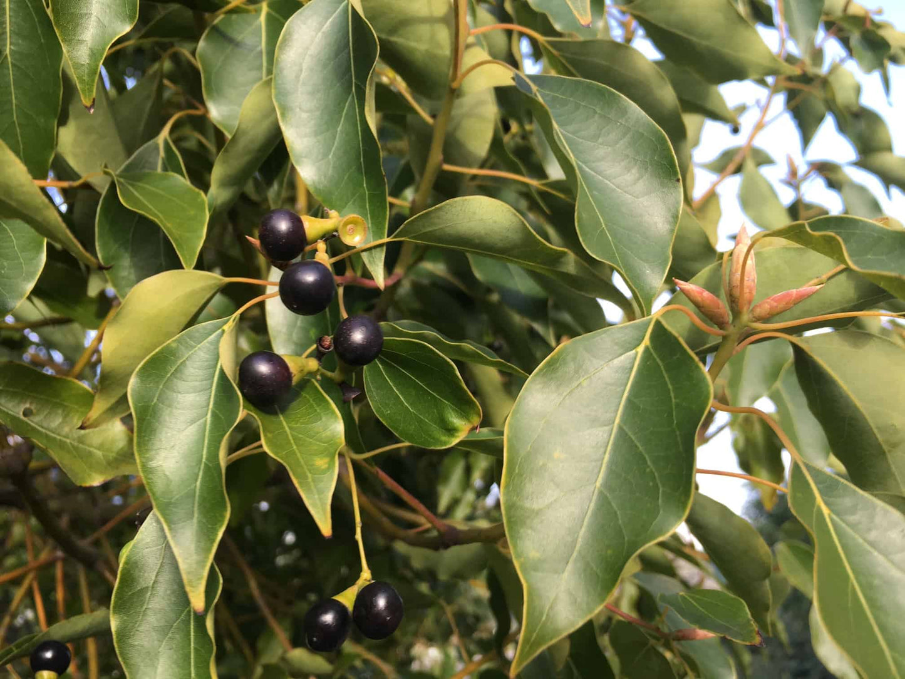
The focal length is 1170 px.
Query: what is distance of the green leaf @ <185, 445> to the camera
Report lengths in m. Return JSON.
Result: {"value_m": 0.168}
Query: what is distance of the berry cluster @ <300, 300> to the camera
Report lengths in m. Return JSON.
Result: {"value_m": 0.178}
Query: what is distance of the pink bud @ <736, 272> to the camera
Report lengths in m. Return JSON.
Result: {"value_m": 0.187}
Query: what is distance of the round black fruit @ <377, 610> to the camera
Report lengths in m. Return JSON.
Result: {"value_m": 0.192}
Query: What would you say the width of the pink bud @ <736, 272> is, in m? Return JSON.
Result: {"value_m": 0.004}
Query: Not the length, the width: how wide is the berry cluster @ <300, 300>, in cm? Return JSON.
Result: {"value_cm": 2.1}
